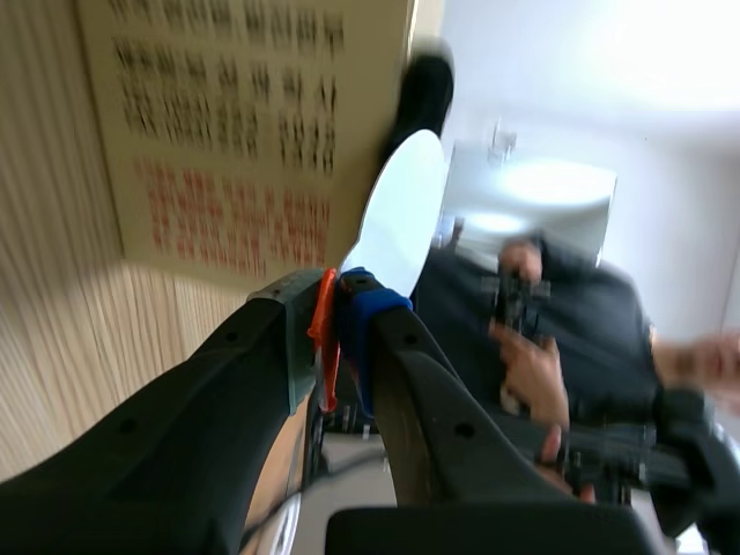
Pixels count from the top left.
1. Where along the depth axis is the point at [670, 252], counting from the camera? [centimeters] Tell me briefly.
Relative to the camera, the point at [670, 252] sits at a depth of 239.1cm.
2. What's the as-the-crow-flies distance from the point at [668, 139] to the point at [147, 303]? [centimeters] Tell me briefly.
The distance from the point at [668, 139] to the point at [147, 303] is 278.6cm.
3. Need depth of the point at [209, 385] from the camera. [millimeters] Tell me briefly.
The range from the camera to the point at [209, 385] is 69mm.
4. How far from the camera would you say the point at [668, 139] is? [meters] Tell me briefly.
Relative to the camera, the point at [668, 139] sits at a depth of 2.343m.
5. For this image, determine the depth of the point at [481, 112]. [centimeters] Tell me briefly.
Relative to the camera, the point at [481, 112] sits at a depth of 251.6cm.
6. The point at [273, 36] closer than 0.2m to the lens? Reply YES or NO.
YES
